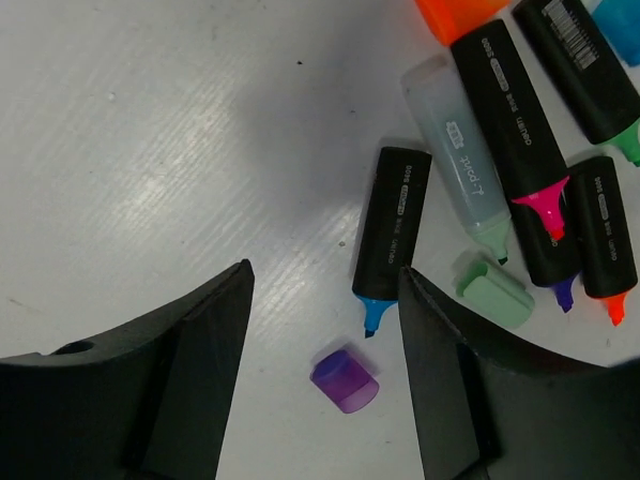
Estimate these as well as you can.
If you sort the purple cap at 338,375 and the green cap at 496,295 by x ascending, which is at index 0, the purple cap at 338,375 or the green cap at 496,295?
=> the purple cap
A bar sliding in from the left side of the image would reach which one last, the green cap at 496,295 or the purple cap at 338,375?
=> the green cap
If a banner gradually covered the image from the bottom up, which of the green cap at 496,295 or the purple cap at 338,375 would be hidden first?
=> the purple cap
